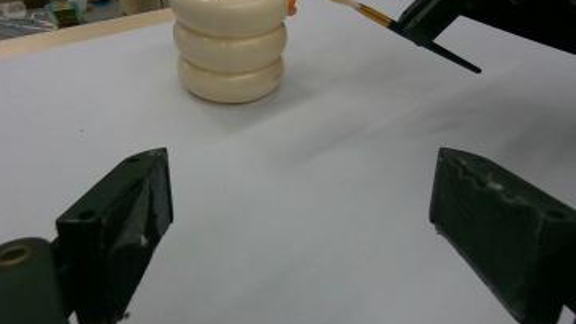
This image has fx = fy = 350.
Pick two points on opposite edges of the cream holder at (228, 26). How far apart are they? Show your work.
True size: about 9.6 cm
Edges: (174, 33), (286, 33)
Apparent size = 286 - 174 = 112 px
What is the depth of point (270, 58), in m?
0.304
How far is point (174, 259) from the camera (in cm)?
20.3
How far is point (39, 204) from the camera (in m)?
0.224
